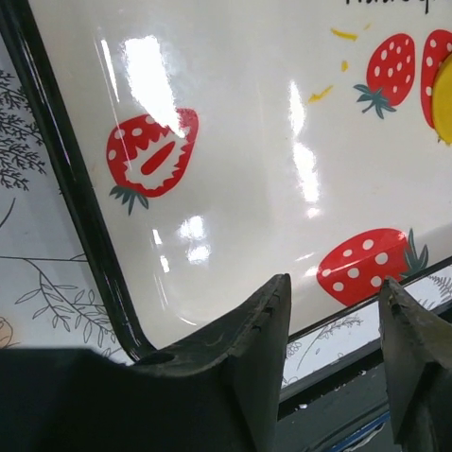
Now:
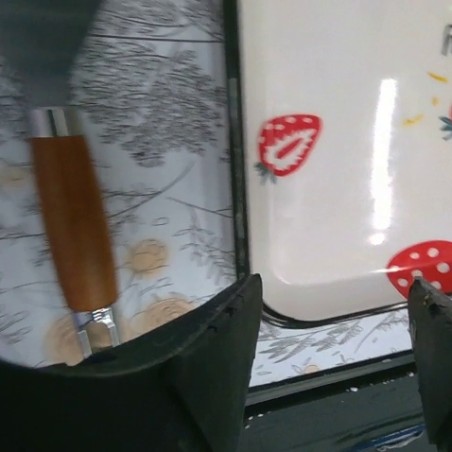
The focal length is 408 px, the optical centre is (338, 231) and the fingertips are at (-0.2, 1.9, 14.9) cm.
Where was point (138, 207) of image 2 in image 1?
out of view
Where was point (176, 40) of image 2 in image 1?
out of view
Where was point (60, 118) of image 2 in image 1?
out of view
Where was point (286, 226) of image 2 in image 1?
[178, 255]
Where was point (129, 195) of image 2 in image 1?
out of view
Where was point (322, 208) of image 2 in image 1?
[222, 224]
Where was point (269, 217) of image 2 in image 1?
[150, 251]
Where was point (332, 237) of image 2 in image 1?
[242, 255]
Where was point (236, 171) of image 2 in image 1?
[79, 206]
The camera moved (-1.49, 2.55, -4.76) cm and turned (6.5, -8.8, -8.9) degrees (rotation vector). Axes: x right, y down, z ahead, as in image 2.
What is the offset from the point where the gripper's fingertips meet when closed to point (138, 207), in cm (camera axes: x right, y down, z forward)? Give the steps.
In image 1: out of view, so can't triangulate
Estimated depth ≈ 20.0 cm
Right of the camera = (x - centre x) × depth / focal length = (138 - 338) × 20.0 / 408 = -9.8 cm
Down from the camera = (y - centre y) × depth / focal length = (207 - 231) × 20.0 / 408 = -1.2 cm
From the fingertips = (right, down, depth) - fingertips = (-9.8, -1.2, 20.0) - (-0.2, 1.9, 14.9) = (-9.6, -3.1, 5.1) cm
Between the fingers? no
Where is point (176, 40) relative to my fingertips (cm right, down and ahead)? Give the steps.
In image 1: out of view, so can't triangulate
Estimated depth ≈ 18.2 cm
Right of the camera = (x - centre x) × depth / focal length = (176 - 338) × 18.2 / 408 = -7.2 cm
Down from the camera = (y - centre y) × depth / focal length = (40 - 231) × 18.2 / 408 = -8.5 cm
From the fingertips = (right, down, depth) - fingertips = (-7.2, -8.5, 18.2) - (-0.2, 1.9, 14.9) = (-7.0, -10.4, 3.3) cm
Between the fingers? no
